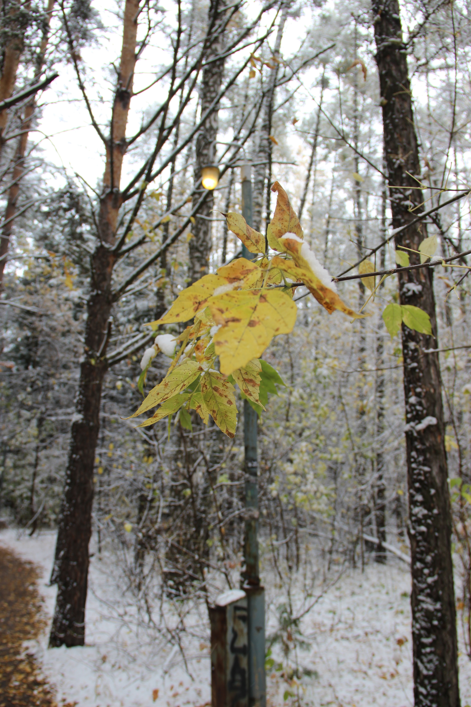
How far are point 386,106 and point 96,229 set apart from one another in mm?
2407

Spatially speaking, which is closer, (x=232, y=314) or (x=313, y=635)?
(x=232, y=314)

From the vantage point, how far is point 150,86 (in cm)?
301

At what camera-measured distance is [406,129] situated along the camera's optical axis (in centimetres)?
270

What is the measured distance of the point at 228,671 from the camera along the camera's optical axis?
257 centimetres

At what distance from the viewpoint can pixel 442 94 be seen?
5613 mm

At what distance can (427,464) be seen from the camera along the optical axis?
7.68 ft

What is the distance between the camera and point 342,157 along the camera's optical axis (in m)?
7.93

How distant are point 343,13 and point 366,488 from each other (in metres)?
6.77

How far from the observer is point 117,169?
11.7ft

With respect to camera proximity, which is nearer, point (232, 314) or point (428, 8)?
point (232, 314)

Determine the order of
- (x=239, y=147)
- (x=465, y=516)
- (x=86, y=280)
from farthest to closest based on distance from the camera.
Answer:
1. (x=86, y=280)
2. (x=465, y=516)
3. (x=239, y=147)

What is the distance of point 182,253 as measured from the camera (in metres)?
11.3

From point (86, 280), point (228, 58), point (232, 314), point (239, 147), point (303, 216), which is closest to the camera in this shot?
point (232, 314)

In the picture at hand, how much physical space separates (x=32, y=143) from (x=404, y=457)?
10232mm

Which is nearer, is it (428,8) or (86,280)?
(428,8)

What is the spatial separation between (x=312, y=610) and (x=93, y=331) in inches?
203

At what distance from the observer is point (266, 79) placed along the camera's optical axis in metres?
7.43

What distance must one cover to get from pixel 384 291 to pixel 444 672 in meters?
5.51

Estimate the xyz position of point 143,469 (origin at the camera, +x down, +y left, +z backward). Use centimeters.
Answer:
(173, 138, -565)

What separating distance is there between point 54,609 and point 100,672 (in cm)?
188

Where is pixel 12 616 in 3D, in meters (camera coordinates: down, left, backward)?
(3.85, 3.26, -5.53)

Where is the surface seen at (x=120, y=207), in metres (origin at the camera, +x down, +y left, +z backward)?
(-1.37, 1.09, -3.56)
